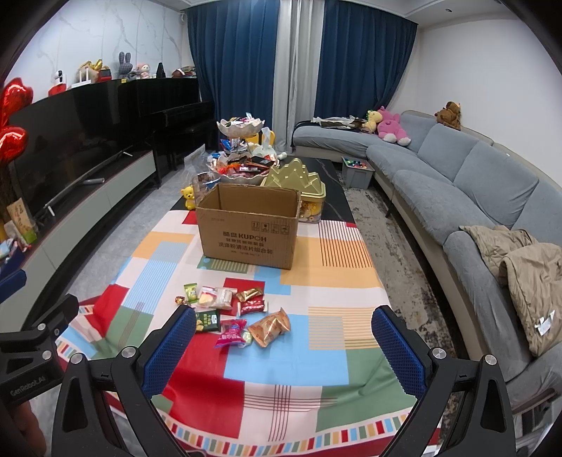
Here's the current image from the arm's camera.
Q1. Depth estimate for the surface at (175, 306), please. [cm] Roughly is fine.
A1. 42

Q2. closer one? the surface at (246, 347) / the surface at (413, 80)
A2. surface at (246, 347)

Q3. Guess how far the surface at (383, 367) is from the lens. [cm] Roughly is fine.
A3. 32

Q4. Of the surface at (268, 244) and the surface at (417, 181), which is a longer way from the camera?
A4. surface at (417, 181)

